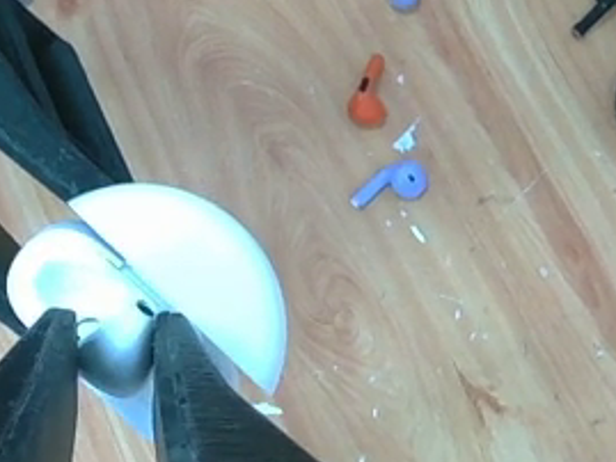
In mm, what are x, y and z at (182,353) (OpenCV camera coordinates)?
(-18, 17, 123)

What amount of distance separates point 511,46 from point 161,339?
0.320m

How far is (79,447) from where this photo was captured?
1.276ft

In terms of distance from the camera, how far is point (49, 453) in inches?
3.85

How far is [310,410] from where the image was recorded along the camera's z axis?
39.3 cm

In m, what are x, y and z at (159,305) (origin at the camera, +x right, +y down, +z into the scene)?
(-0.025, 0.012, 0.145)

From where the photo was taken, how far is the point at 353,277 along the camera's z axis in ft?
1.314

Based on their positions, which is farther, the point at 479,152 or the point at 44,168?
the point at 479,152

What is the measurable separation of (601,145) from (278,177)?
0.455 feet

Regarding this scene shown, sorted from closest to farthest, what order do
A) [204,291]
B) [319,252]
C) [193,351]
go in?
1. [193,351]
2. [204,291]
3. [319,252]

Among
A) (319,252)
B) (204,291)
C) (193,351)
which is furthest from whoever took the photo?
(319,252)

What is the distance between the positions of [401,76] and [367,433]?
6.23 inches

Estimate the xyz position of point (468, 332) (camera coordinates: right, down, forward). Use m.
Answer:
(0.066, 0.043, 0.397)

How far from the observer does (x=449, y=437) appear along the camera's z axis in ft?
1.285

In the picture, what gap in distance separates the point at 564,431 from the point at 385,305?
8.8 cm

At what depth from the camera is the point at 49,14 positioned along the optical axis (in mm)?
417

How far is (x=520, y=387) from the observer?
15.53 inches

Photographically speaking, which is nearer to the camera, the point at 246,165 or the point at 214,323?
the point at 214,323

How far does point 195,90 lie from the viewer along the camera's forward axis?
16.22 inches

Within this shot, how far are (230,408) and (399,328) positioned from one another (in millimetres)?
300

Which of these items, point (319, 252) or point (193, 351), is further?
point (319, 252)

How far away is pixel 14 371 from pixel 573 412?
32.3 centimetres

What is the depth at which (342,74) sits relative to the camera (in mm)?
413
